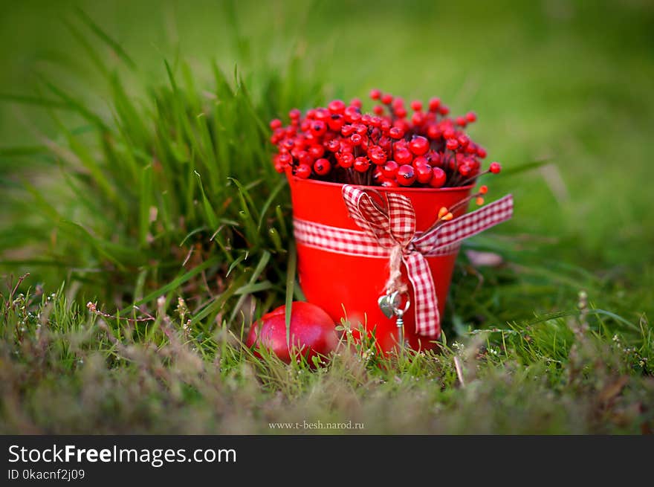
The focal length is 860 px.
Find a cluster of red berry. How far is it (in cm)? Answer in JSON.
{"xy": [380, 145], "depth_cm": 58.3}
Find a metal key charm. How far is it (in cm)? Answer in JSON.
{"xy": [395, 311], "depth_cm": 58.5}
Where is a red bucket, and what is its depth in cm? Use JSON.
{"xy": [365, 273], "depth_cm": 59.0}
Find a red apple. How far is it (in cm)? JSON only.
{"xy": [302, 331], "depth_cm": 57.8}
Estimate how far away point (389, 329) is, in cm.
60.5
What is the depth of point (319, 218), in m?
0.59
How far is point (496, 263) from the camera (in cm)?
74.7
